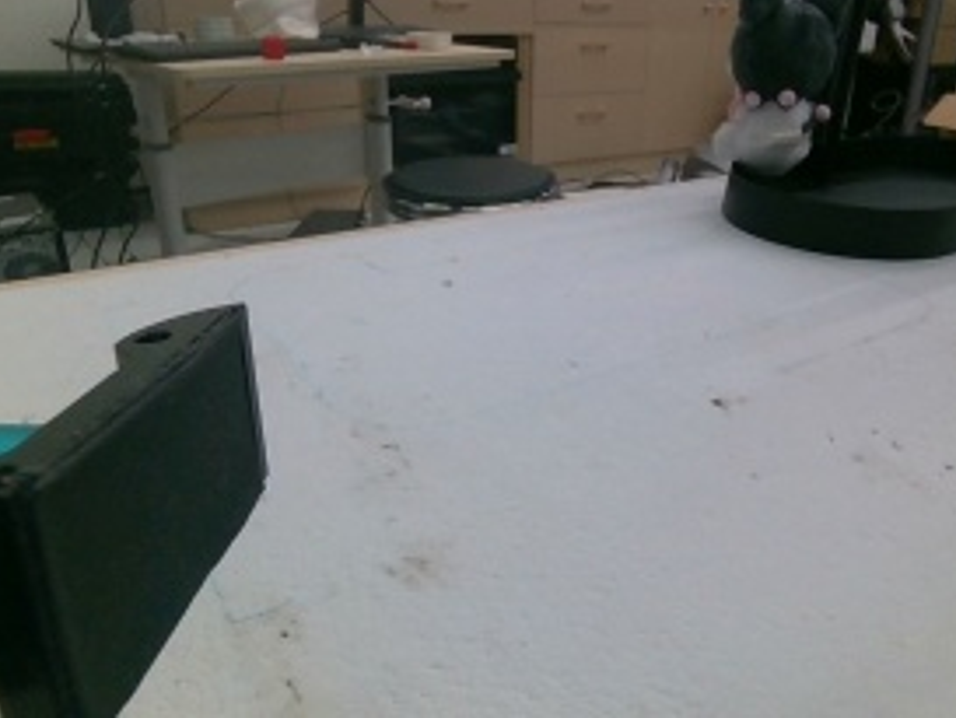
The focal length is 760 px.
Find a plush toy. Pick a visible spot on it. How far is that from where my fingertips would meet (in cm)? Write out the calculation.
Where the fingertips would meet: at (611, 348), depth ≈ 11.4 cm
Plush toy: at (786, 43), depth ≈ 46.1 cm
Ahead = object depth - fingertip depth = 46.1 - 11.4 = 34.7 cm
Right of the fingertips ≈ 13.6 cm
Down from the fingertips ≈ -16.2 cm
Distance = √(ahead² + right² + down²) = √(34.7² + 13.6² + (-16.2)²) = 40.6 cm
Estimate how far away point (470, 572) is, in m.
0.19
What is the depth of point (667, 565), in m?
0.19
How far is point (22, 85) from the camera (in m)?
2.17
